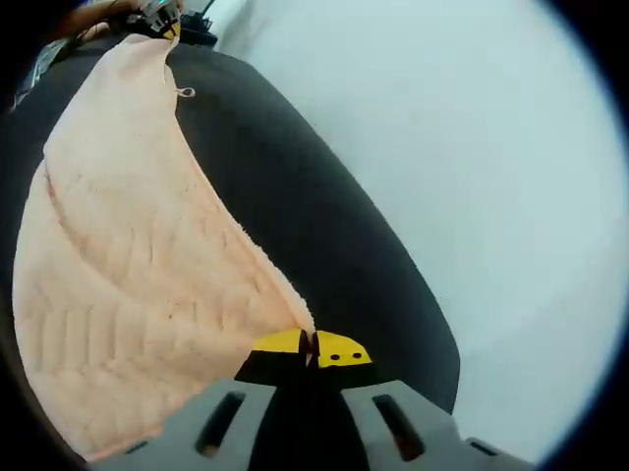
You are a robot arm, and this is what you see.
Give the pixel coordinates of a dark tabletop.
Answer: 324,226
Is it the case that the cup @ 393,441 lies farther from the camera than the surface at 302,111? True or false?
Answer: Not visible.
